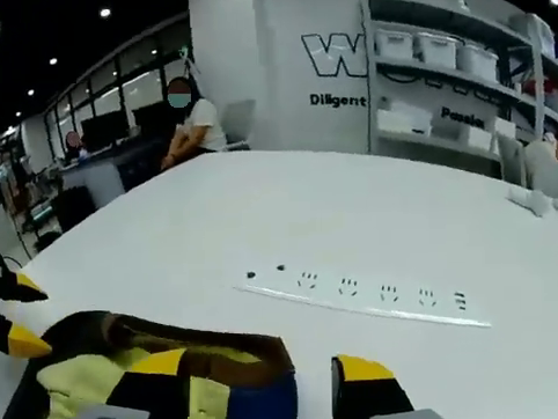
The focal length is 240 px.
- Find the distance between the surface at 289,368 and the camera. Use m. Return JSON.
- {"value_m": 0.12}
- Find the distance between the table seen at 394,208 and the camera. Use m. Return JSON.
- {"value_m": 0.38}
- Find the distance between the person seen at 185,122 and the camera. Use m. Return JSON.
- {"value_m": 1.75}
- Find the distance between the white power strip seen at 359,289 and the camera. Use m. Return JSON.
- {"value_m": 0.22}
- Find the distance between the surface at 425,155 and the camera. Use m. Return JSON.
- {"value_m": 1.92}
